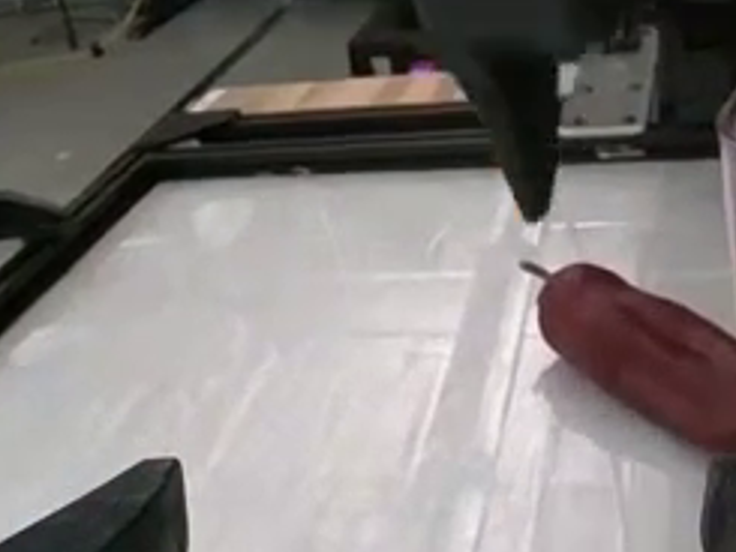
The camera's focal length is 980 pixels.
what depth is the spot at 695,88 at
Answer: Looks like 0.56m.
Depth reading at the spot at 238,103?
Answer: Roughly 0.74m.
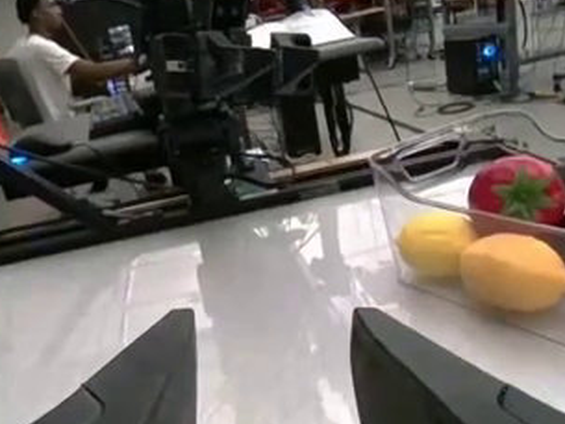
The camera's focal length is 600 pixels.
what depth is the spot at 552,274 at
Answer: Looks like 0.42m.
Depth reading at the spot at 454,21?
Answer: Roughly 5.38m.
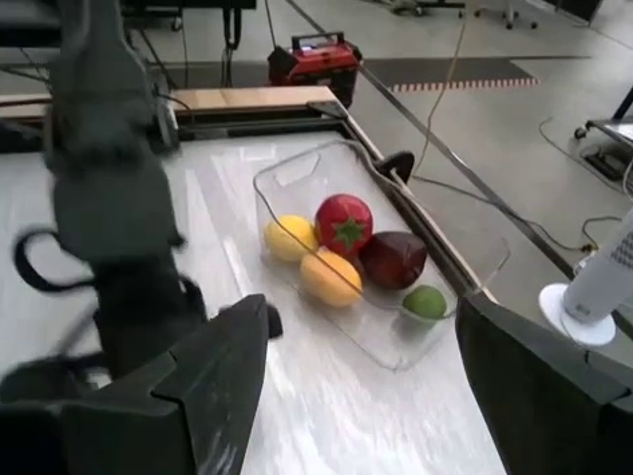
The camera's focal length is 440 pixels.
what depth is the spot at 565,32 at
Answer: Looks like 5.04m.
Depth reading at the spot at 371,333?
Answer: Roughly 0.48m.
